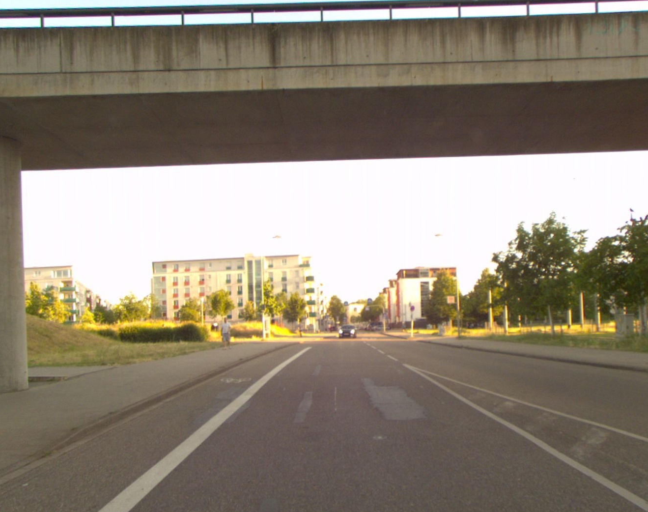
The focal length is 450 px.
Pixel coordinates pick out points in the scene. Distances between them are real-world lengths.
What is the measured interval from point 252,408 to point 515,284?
24.8 meters

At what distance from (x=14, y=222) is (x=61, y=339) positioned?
710 inches

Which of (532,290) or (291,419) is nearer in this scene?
(291,419)

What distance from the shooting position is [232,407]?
8.43m

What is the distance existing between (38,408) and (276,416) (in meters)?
4.59

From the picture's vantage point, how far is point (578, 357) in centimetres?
1647

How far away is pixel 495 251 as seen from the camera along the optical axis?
27.9 m

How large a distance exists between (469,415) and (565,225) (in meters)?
24.2

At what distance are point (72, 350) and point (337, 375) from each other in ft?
55.5

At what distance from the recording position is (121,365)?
15.6 meters

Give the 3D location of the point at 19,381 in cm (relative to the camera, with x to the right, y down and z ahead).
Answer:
(-661, 275, 968)

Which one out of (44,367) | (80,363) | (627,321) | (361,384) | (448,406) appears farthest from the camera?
(627,321)

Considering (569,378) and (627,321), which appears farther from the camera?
(627,321)

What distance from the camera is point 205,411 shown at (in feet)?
26.8

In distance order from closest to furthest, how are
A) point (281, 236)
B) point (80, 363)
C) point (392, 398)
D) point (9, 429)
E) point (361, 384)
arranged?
point (9, 429) → point (392, 398) → point (361, 384) → point (80, 363) → point (281, 236)

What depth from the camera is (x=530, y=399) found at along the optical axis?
8689 mm

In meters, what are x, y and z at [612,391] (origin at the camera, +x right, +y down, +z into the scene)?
(6.47, 3.02, 9.41)

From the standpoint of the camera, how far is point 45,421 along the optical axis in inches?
278

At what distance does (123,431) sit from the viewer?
270 inches

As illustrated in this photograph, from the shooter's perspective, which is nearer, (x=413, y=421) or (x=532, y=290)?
(x=413, y=421)

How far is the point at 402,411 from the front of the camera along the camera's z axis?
776 centimetres

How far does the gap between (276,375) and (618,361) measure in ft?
38.4

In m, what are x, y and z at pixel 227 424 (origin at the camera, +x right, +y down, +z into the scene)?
(-1.57, 2.77, 7.07)
